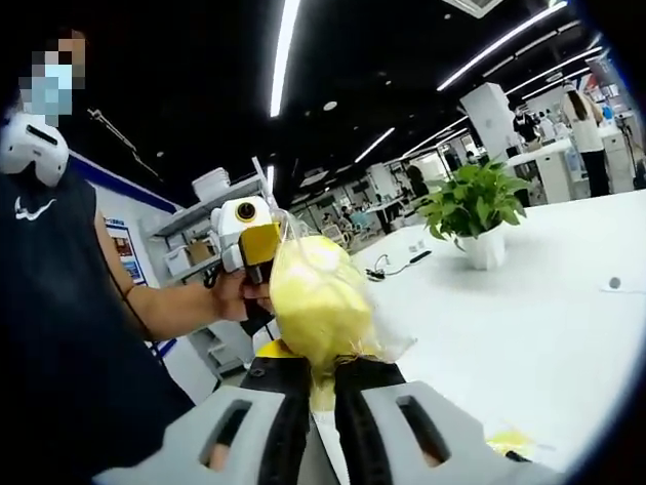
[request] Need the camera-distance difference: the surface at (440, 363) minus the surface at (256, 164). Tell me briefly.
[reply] Just about -1.71 m.
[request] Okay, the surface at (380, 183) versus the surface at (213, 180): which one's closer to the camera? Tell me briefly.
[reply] Going with the surface at (213, 180).
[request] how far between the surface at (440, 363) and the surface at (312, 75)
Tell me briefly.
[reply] About 3.07 m apart.
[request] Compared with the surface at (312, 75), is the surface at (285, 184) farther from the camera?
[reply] Yes.
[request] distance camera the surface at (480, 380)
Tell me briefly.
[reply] Approximately 0.24 m.
